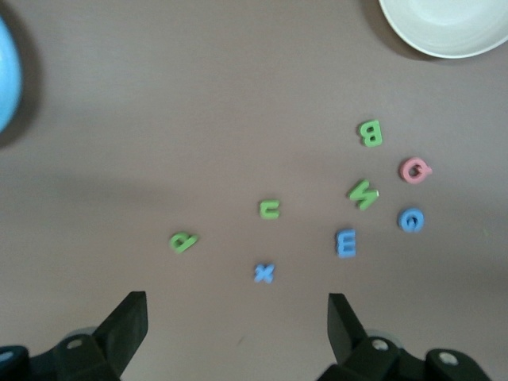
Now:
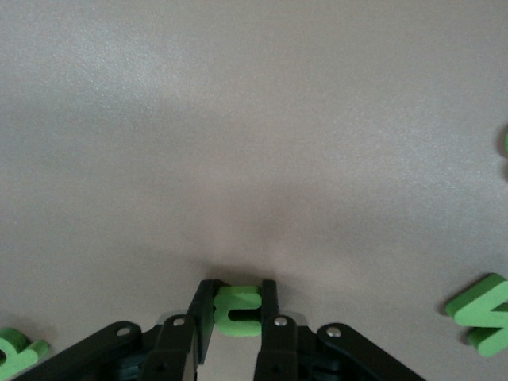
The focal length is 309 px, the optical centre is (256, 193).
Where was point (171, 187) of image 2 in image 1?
[238, 165]
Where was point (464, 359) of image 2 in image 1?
[356, 213]
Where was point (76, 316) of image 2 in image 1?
[206, 222]
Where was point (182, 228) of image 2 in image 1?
[244, 180]
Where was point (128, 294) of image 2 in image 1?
[226, 210]
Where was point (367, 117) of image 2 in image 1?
[307, 129]
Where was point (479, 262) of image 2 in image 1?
[355, 176]
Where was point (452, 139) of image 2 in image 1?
[338, 133]
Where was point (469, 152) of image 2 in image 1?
[345, 136]
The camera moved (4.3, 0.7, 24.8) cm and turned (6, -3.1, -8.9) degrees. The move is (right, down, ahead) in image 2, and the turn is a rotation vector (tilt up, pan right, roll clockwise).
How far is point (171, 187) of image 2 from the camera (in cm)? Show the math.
In image 1: (238, 165)
Lens distortion: small
With the camera's turn undone = (238, 165) rotated by (-6, 3.1, 8.9) degrees = (257, 196)
Shift in x = 257 - 171 = 86 px
Pixels from centre = 257 - 256 = 1 px
Depth = (focal length · move right - pixels from centre · move ahead) / shift = (309 · 4.3 - 1 · 24.8) / 86 = (1328.7 - 24.8) / 86 = 1303.9 / 86 = 15.2 cm
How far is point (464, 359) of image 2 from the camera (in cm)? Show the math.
In image 1: (356, 213)
Lens distortion: small
With the camera's turn undone = (356, 213) rotated by (-6, 3.1, 8.9) degrees = (369, 264)
Shift in x = 369 - 464 = -95 px
Pixels from centre = 369 - 256 = 113 px
Depth = (focal length · move right - pixels from centre · move ahead) / shift = (309 · 4.3 - 113 · 24.8) / (-95) = (1328.7 - 2802.4) / (-95) = -1473.7 / (-95) = 15.5 cm
